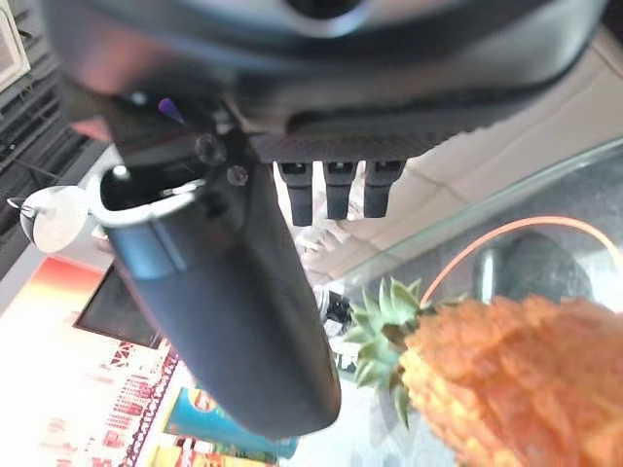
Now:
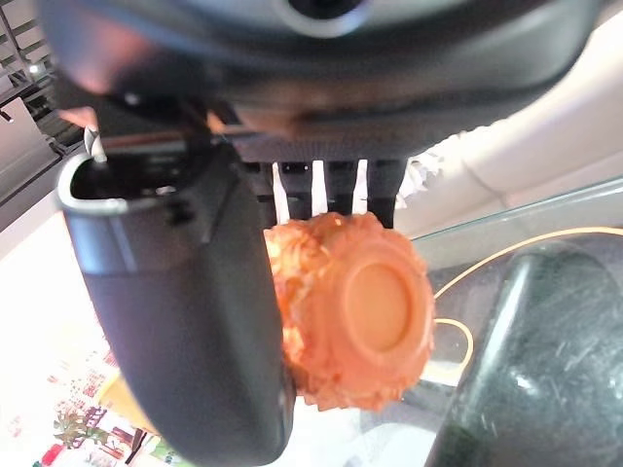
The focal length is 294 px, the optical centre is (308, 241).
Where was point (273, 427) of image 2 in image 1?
on the gripper
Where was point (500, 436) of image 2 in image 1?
hidden
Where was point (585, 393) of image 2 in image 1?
hidden
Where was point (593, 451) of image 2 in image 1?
hidden
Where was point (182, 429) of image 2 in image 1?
on the gripper
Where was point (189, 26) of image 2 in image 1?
on the gripper
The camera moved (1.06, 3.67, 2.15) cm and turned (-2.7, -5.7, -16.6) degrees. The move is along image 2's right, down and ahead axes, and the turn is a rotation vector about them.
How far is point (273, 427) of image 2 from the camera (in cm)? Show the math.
Same point in image 1: it moves with the camera, so can't triangulate
Depth ≈ 7.6 cm
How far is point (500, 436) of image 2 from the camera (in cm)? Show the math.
Same point in image 1: hidden, so can't triangulate
Depth ≈ 17.6 cm
